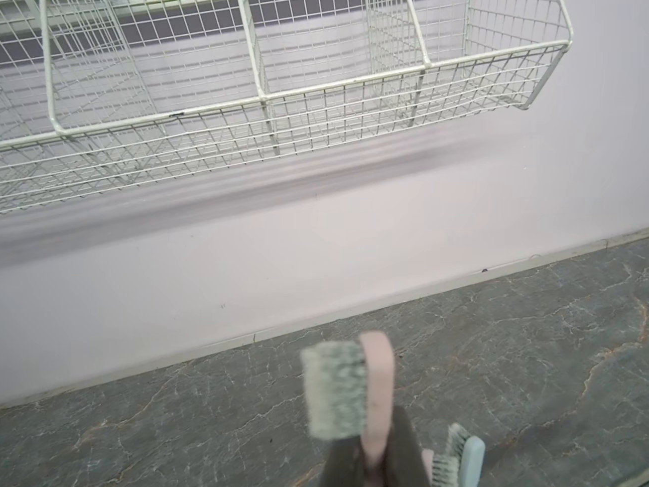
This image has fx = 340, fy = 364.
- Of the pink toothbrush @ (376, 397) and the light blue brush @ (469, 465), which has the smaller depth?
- the pink toothbrush
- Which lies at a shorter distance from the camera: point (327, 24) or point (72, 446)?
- point (327, 24)
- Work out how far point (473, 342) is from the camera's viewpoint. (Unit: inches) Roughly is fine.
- 16 inches
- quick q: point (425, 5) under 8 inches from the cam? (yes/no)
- no
